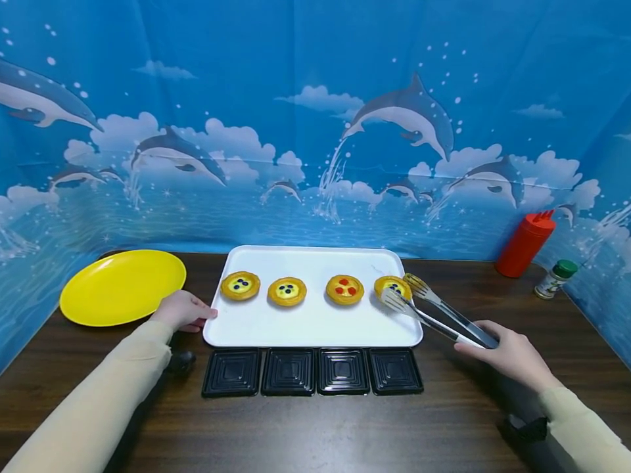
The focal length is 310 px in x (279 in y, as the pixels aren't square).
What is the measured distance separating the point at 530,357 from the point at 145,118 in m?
0.701

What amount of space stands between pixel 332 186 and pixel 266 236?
20.3cm

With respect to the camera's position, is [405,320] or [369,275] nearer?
[405,320]

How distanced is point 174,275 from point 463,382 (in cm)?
55.0

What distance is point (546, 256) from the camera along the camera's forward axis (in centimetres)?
69.9

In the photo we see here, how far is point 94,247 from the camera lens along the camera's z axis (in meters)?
0.669

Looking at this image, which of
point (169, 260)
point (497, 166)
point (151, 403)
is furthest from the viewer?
point (169, 260)

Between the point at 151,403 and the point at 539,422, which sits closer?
the point at 539,422

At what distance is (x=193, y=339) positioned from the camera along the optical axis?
0.528 meters

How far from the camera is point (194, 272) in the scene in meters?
1.501

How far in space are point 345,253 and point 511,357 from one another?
380 millimetres

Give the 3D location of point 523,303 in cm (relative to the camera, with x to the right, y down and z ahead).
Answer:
(42.6, 15.4, 61.1)

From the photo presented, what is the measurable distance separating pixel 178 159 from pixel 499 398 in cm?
67.7

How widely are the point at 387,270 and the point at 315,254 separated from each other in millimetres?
166

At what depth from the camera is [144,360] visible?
1.263ft

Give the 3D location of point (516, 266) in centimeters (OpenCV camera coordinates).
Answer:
(44.2, 7.2, 65.5)

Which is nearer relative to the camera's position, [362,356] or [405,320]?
[362,356]

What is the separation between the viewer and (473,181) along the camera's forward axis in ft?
1.925

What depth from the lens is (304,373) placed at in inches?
19.20

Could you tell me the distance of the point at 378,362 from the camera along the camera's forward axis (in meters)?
0.501

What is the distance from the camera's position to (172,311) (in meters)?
0.470

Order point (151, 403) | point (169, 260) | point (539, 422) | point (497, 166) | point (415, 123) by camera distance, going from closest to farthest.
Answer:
point (539, 422)
point (151, 403)
point (415, 123)
point (497, 166)
point (169, 260)

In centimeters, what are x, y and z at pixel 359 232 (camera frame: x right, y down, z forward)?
(9.7, -0.9, 68.2)
